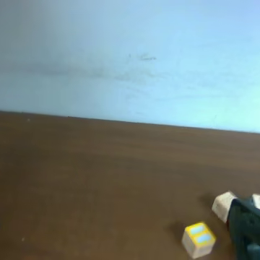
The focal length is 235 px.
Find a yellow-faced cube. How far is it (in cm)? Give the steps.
Position in the image: (199, 239)
Endpoints: (185, 247), (212, 231)
Apparent size = √((212 - 185)² + (247 - 231)²) = 31 px
True size ≈ 4.3 cm
Distance from the camera = focal length · true size / apparent size = 235 · 4.3 / 31 = 32.6 cm
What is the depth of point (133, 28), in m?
0.523
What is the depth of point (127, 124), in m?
0.632
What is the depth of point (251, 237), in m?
0.080
